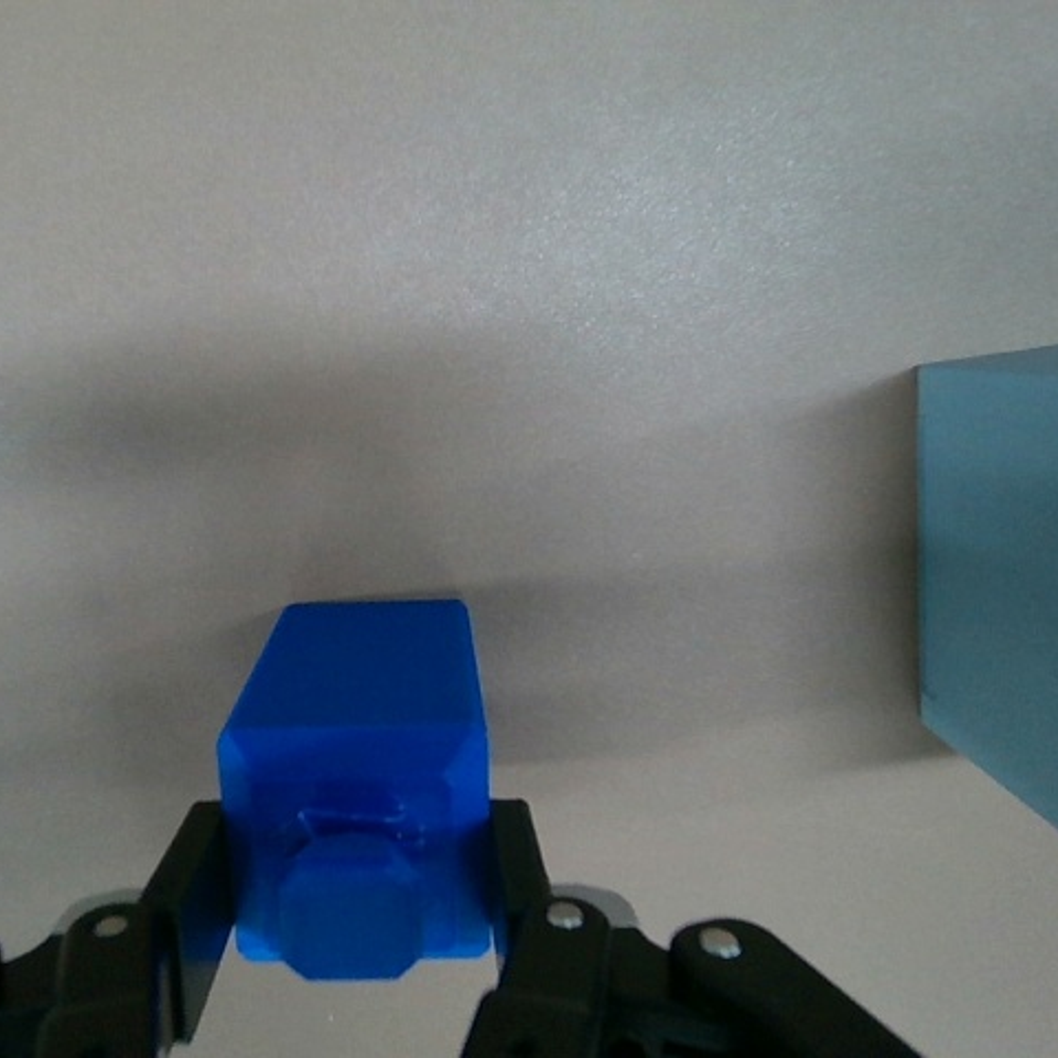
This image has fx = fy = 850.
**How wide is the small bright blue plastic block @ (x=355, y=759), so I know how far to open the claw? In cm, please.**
About 4.3 cm

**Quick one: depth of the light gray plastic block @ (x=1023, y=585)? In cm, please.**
About 16.0 cm

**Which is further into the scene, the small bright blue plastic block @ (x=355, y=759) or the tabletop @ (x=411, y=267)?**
The tabletop

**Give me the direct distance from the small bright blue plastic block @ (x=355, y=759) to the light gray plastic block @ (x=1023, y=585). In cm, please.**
About 13.0 cm

